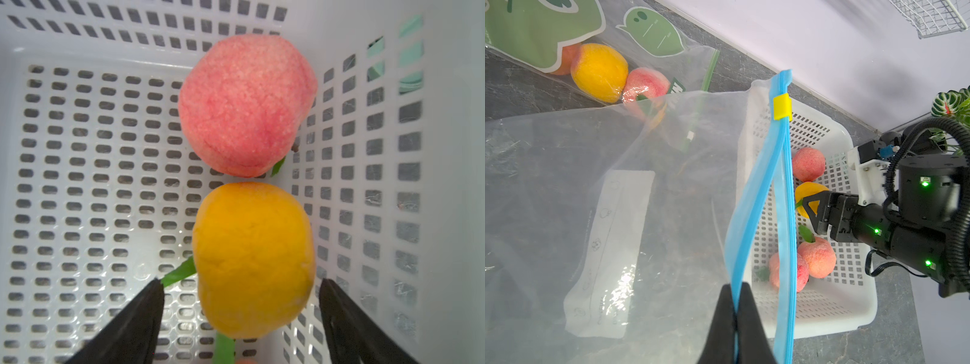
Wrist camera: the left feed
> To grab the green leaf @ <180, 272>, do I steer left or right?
left
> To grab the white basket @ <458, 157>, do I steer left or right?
right
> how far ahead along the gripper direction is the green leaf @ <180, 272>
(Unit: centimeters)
2.8
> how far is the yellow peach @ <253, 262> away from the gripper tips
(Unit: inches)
0.7
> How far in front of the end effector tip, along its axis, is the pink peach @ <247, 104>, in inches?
1.2
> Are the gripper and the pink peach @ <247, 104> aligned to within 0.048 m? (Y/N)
N
